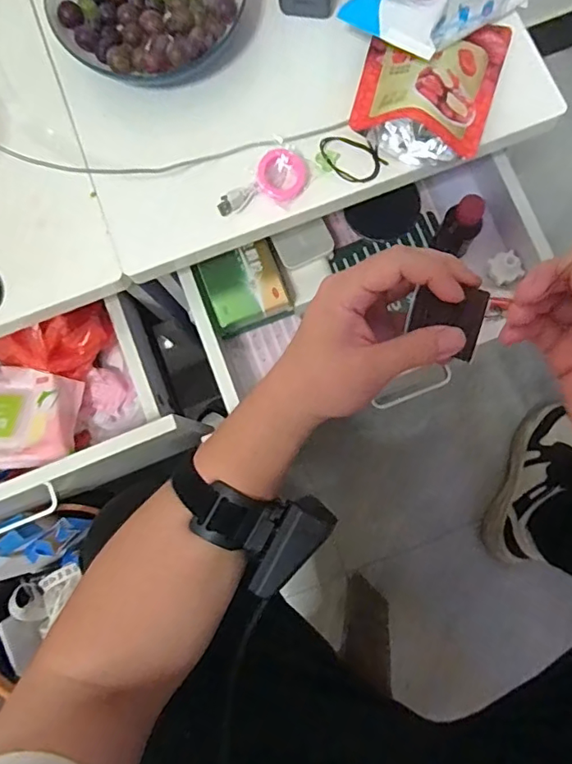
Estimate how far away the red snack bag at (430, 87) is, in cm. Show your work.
Endpoints: (350, 126), (511, 29)
Real size ~ 18.2 cm
Size in pixels = sqrt((511 - 350)**2 + (126 - 29)**2) = 188 px
Focal length ~ 520 px
Depth = focal length * real size / size in pixels = 520 * 18.2 / 188 = 50.3 cm
